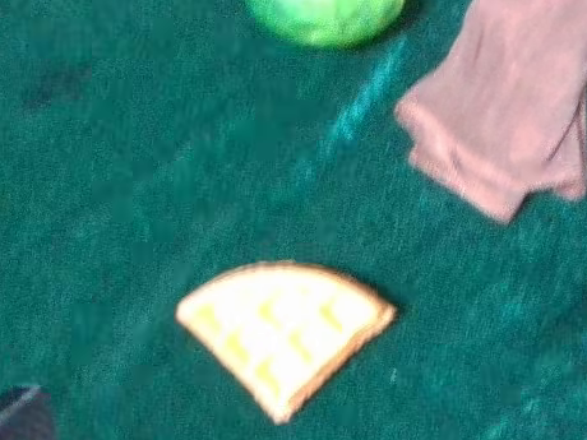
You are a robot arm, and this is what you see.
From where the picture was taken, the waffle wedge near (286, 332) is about 16.3 inches away.
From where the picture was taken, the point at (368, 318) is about 16.1 inches away.
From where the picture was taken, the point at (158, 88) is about 18.2 inches away.
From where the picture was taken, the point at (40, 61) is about 18.5 inches away.
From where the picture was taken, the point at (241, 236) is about 17.6 inches away.
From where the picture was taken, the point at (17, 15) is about 18.7 inches away.
